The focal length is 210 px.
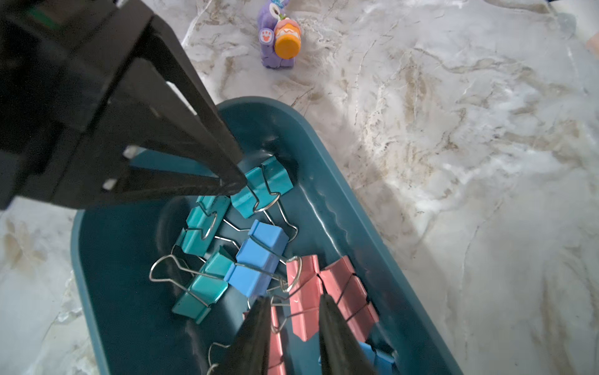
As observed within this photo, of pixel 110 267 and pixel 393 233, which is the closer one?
pixel 110 267

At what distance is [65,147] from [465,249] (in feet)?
0.849

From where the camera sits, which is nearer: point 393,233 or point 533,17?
point 393,233

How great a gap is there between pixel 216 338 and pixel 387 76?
11.05 inches

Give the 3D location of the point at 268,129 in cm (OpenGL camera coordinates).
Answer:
(-2.2, 4.3, -17.0)

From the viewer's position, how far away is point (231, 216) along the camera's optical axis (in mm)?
191

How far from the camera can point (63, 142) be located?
6.7 cm

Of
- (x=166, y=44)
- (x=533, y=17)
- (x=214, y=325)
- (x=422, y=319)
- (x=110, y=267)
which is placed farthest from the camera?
(x=533, y=17)

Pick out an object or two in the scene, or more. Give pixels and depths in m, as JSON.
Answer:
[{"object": "pink clip", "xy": [304, 291], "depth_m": 0.156}, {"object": "purple-and-orange toy", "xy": [278, 39], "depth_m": 0.194}, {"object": "teal clip", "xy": [265, 181], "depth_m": 0.175}]

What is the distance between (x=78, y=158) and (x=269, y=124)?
0.112m

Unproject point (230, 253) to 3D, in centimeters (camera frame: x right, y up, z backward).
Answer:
(-5.6, -5.5, -18.3)

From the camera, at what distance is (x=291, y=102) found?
0.218 metres

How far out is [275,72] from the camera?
22.7cm

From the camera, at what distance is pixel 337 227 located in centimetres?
17.6

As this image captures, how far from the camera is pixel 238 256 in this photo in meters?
0.171

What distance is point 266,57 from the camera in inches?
8.29

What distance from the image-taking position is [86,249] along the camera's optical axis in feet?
0.428

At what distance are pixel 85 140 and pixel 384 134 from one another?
0.698 ft
